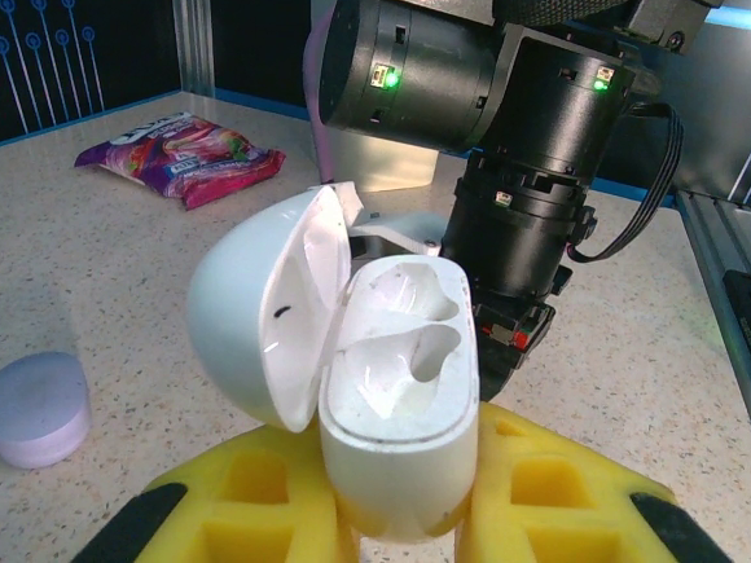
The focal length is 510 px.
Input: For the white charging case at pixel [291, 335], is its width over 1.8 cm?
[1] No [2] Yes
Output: [2]
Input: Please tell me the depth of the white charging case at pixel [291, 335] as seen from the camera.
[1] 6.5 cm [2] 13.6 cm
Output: [1]
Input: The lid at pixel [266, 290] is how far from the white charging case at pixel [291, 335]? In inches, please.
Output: 0.4 in.
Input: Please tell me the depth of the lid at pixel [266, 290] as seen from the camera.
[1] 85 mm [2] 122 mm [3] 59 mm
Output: [3]
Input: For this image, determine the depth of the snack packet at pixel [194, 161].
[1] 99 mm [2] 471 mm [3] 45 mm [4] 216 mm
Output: [2]
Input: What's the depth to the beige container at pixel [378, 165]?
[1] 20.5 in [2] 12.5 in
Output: [1]
